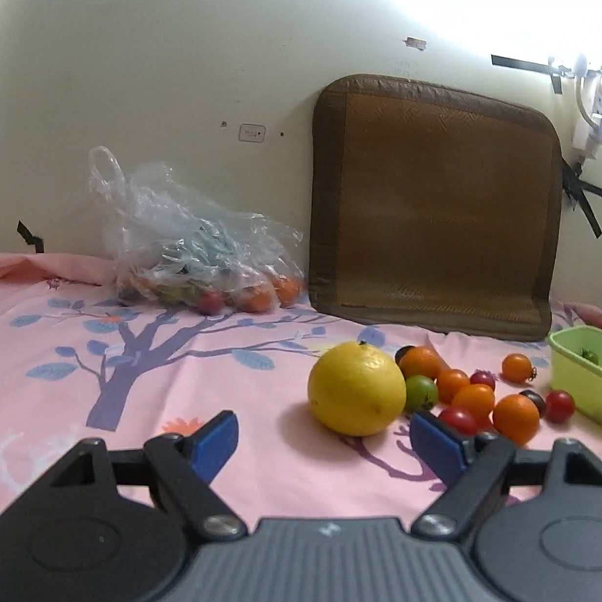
If one were laid flat on top of the other, which could end up completely hidden from above, the lemon or the red tomato seen at (x=559, y=405)?

the red tomato

Looking at a transparency of this image from the side where it reads correctly, is the brown woven cushion seen at (x=437, y=187) to the right or left?

right

If a lid made to fit the red tomato seen at (x=559, y=405) were put over the lemon, would it be too small?

yes

Sharing only one half of the picture, right or left, which half would mostly leave out the brown woven cushion seen at (x=437, y=187)?

left

Which object has less sideways clearance from the picture's right border, the red tomato seen at (x=559, y=405) or the lemon?

the red tomato

Suppose the lemon slid a tiny bit right within the picture. Would its on-screen distance from the red tomato seen at (x=559, y=405) grow?

no

